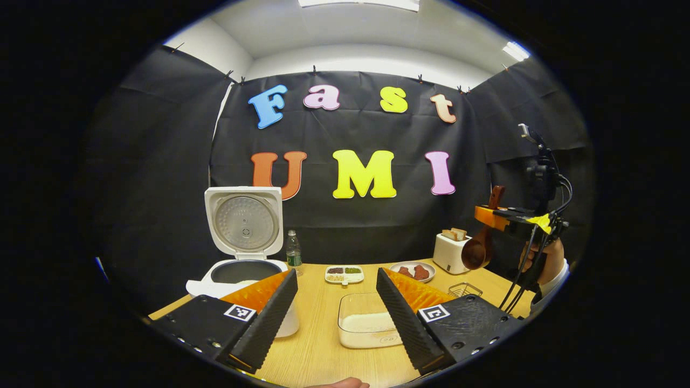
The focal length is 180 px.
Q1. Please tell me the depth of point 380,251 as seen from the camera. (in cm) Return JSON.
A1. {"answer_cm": 87.3}

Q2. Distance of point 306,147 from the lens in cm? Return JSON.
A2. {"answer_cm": 87.5}

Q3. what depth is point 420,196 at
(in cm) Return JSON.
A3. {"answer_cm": 88.4}

